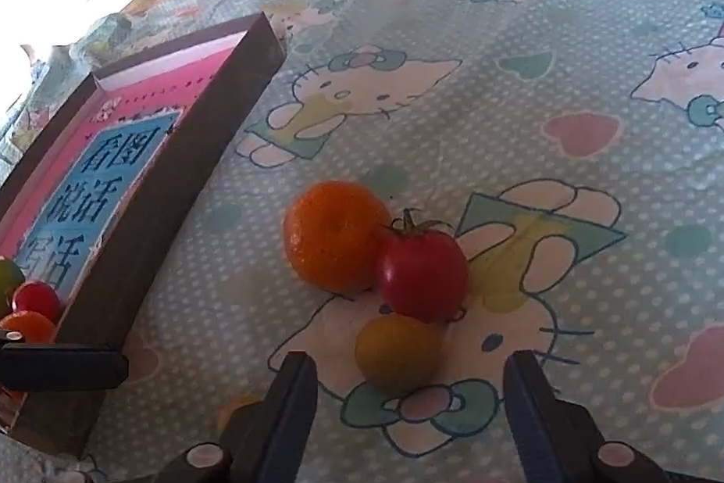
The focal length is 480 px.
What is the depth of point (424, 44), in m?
0.275
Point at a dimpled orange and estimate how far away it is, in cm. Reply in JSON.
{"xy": [336, 244], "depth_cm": 16.2}
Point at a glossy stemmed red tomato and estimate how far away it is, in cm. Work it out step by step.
Pixel: (423, 275)
Edges: (418, 321), (429, 227)
Size in pixels = sqrt((429 - 418)**2 + (321 - 227)**2) = 95 px
True size ~ 3.0 cm
Distance from the camera = focal length * true size / size in pixels = 480 * 3.0 / 95 = 15.2 cm
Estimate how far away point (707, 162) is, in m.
0.163
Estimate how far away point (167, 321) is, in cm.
19.0
